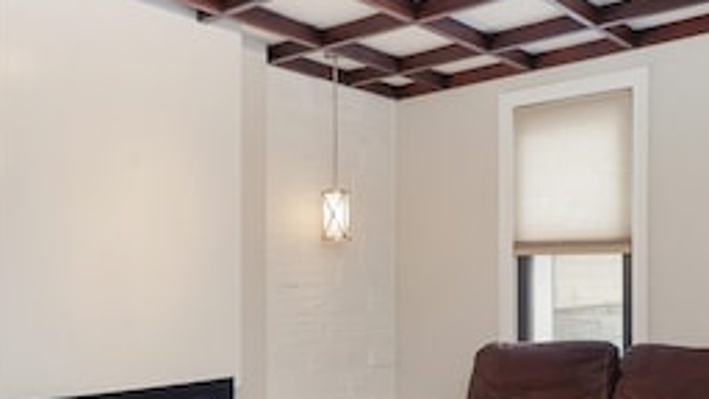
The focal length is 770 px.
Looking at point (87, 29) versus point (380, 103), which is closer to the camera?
point (87, 29)

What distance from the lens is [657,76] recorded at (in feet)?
13.1

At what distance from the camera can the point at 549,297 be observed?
455cm

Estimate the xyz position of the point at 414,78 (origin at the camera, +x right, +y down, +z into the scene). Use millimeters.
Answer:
(390, -725, 4934)

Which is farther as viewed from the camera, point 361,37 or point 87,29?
point 361,37

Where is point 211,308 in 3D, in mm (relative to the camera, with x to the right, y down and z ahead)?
(-700, 562, 3896)

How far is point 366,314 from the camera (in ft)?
16.3

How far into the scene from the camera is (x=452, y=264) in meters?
4.83

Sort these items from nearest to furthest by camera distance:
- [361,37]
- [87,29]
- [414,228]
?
[87,29], [361,37], [414,228]

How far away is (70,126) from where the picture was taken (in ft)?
11.3

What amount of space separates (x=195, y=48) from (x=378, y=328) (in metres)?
2.12

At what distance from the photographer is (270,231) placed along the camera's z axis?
451 centimetres

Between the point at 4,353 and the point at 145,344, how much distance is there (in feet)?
2.08

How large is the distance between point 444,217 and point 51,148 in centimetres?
241

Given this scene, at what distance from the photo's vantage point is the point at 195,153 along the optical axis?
390cm

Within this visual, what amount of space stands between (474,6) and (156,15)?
1.47 metres

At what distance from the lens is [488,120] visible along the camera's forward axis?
4737mm

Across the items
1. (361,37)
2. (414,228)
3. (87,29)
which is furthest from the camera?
(414,228)

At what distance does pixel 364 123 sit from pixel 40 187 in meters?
2.27

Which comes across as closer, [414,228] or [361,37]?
[361,37]

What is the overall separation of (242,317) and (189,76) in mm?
1287

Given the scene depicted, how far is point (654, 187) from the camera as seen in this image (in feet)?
12.9

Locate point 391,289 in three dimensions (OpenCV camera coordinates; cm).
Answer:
(27, 62, 515)
